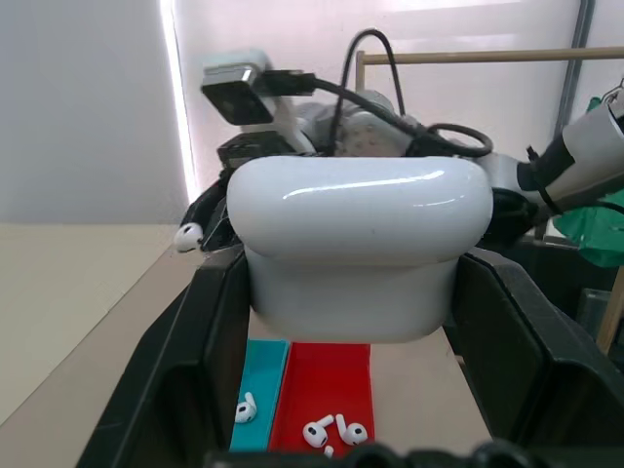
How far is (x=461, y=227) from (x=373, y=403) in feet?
0.90

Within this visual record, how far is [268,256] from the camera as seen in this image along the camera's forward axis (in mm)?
81

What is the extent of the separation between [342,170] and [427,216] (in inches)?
0.76

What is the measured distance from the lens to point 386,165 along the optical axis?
0.261 ft

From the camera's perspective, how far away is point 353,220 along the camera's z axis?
7.5 cm

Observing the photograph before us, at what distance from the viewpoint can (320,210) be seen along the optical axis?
0.246ft

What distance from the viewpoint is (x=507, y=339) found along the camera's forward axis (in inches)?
2.66

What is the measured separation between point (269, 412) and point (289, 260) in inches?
10.32

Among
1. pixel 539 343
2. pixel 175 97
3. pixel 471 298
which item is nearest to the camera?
pixel 539 343

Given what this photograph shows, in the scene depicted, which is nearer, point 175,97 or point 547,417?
point 547,417

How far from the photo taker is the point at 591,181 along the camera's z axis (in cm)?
30.5

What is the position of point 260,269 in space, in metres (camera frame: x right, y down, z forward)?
(-0.012, 0.008, 0.089)

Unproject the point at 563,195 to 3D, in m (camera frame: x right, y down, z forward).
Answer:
(0.215, -0.034, 0.325)

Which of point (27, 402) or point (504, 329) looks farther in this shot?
point (27, 402)

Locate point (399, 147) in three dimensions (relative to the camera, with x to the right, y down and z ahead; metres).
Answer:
(0.068, -0.069, 0.299)

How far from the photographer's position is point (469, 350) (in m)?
0.09

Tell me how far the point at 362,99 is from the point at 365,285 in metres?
0.22

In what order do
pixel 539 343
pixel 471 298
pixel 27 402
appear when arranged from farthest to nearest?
pixel 27 402 > pixel 471 298 > pixel 539 343

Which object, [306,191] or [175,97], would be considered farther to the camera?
[175,97]

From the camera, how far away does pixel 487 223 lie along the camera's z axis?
0.08 m

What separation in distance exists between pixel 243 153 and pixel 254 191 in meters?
0.20

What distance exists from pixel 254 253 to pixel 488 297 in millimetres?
51

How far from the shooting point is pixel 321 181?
0.252 ft
